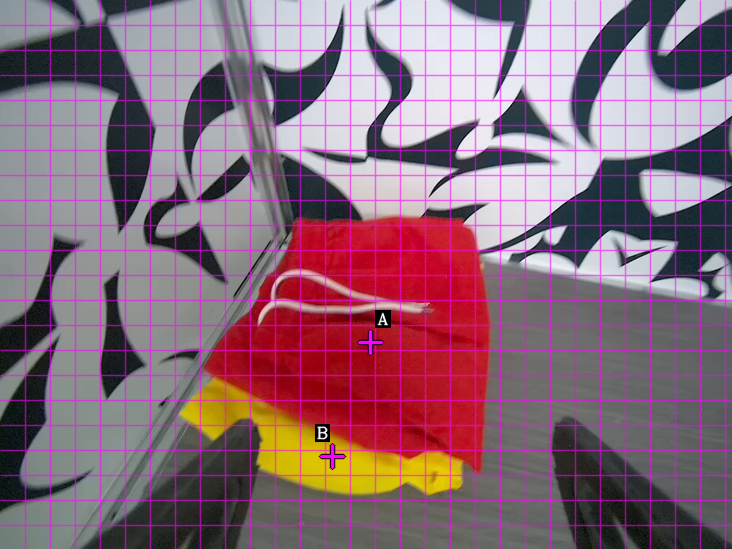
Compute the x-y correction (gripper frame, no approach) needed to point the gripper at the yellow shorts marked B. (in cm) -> I'd say 6.1cm left and 19.7cm down.
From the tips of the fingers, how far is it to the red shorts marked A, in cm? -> roughly 25.1cm
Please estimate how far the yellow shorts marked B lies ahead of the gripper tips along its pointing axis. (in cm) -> Looks like 12.5cm.
